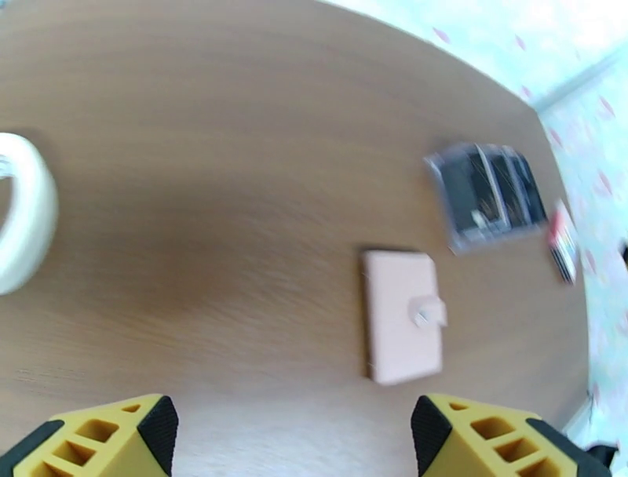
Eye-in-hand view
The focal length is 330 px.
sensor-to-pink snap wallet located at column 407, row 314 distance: 26.2 cm
